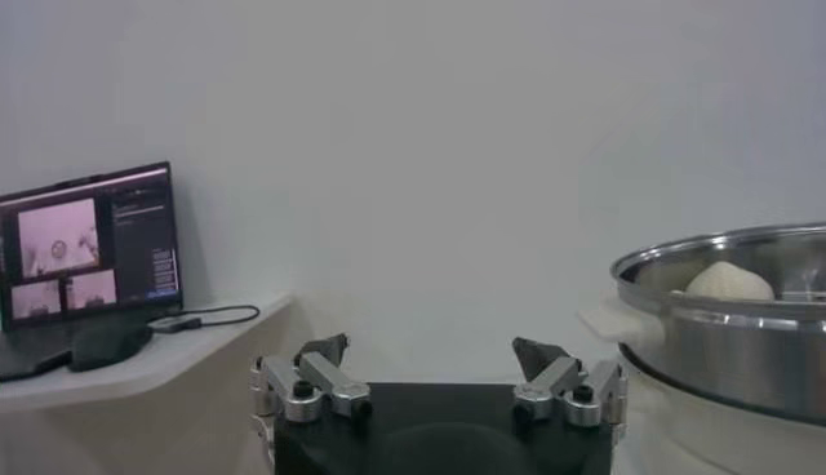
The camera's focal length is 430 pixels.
how long is the handle near (614, 320) actually, not in the image
In inches, please. Leave out the unit.
2.7
how far away is the handle near (614, 320) from the camera in this shot
In inches, please. Leave out the unit.
13.7
In the actual world, the laptop near (90, 266) is how far from the handle near (614, 320), in inches? Leave out the unit.
32.8
From this vantage point, how far off is the laptop, in inches? Leave out the unit.
29.1
